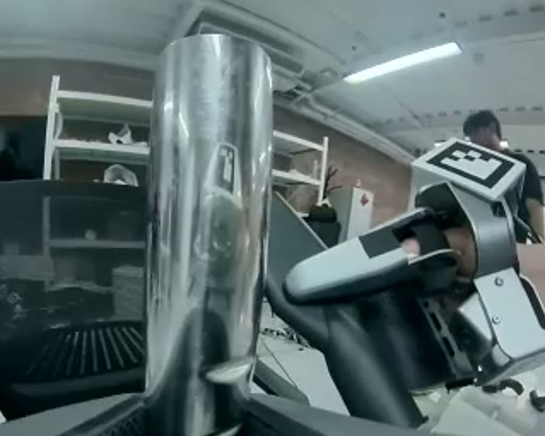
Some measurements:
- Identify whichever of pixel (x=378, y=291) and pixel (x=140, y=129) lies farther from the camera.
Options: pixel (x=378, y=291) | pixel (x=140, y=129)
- pixel (x=140, y=129)
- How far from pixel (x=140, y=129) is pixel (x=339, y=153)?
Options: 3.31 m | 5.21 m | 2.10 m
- 3.31 m
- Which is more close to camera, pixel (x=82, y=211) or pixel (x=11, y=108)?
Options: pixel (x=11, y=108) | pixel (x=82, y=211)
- pixel (x=82, y=211)
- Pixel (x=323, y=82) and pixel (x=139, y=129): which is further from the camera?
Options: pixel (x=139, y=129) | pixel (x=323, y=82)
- pixel (x=323, y=82)
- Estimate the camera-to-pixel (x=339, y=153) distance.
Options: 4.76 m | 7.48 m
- 4.76 m
